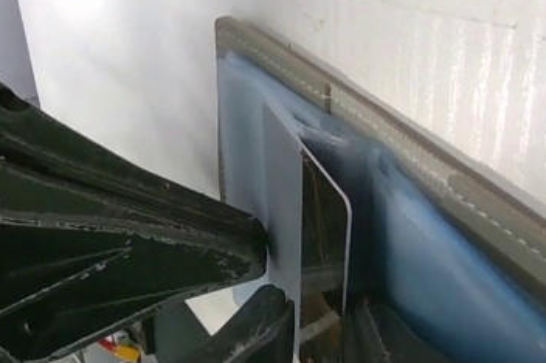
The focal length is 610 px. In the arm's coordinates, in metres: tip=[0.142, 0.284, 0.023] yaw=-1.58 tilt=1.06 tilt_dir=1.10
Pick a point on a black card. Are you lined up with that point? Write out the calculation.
Black card: at (326, 253)
Where the gripper would land if lowered straight down: (328, 300)
Offset right in the image ≈ -0.001 m
Offset up in the image ≈ 0.013 m
Image right, in the arm's axes = (cos(yaw), sin(yaw)) = (cos(-1.58), sin(-1.58)) = (-0.009, -1.000)
Image up, in the arm's axes = (-sin(yaw), cos(yaw)) = (1.000, -0.009)
Move = offset right · image right + offset up · image up = -0.001 · (-0.009, -1.000) + 0.013 · (1.000, -0.009) = (0.013, 0.001) m
Goal = tip + move = (0.142, 0.284) + (0.013, 0.001) = (0.155, 0.285) m
Length of the move = √(0.013² + 0.001²) = 0.013 m
Lined up (within 0.02 m)? 0.013 < 0.02, so yes
